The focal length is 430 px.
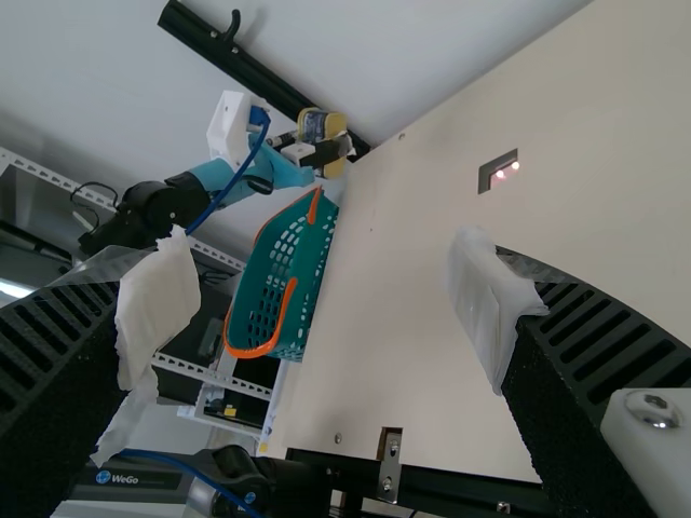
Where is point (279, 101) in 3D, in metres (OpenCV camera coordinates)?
(-0.135, -0.315, 0.850)

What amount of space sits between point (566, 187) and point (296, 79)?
58.2 centimetres

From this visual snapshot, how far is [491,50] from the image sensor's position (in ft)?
2.322

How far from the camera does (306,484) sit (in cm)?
56.5

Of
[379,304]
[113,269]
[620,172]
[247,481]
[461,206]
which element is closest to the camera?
[113,269]

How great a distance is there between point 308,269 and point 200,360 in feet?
2.233

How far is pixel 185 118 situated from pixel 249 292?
45.2 cm

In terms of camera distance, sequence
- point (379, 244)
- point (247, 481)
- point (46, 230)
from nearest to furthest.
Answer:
1. point (247, 481)
2. point (379, 244)
3. point (46, 230)

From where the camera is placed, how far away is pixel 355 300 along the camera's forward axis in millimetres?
715

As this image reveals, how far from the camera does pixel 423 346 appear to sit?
1.787 ft

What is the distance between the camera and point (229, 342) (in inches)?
36.48

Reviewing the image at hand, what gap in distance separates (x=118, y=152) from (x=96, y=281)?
1.302m

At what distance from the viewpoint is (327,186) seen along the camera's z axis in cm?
110.8

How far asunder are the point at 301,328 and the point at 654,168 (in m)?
0.605

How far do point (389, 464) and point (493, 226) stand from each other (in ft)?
1.051

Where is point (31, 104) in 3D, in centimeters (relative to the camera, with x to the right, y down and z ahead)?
(-82.1, -40.4, 109.4)

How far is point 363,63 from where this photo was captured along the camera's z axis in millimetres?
785

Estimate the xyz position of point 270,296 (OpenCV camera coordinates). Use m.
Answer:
(-0.184, 0.091, 1.031)

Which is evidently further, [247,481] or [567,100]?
[567,100]

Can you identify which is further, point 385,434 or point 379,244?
point 379,244

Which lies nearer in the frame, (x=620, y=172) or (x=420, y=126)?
(x=620, y=172)

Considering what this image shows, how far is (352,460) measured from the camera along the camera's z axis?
1.843 feet

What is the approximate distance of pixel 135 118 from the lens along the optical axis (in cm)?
106.0
